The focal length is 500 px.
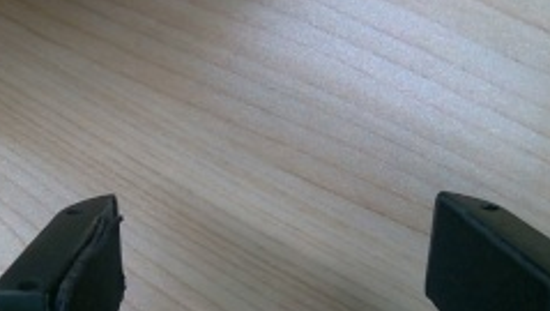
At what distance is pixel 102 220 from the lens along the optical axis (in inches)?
3.31

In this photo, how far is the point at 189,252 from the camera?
5.03 inches

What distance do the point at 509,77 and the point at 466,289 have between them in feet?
0.24

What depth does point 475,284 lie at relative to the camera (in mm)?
85

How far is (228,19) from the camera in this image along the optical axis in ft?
0.46

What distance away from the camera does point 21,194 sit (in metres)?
0.13

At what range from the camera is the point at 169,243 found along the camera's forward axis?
12.8 cm

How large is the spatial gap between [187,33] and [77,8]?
0.106 feet

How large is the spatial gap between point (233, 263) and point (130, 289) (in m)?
0.03

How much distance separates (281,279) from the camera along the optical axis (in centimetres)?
12.7

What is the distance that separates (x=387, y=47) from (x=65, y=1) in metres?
0.09

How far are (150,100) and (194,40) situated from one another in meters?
0.02

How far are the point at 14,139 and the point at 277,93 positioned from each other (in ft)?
0.24

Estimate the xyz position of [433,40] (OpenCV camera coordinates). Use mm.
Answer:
(42, -31, 140)

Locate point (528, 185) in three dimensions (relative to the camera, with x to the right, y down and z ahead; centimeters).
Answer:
(6.5, 0.8, 13.4)

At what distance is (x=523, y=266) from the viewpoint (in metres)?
0.07

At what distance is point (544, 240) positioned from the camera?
0.260 feet

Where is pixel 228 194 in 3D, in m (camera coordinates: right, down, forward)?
(-0.012, 0.010, 0.131)
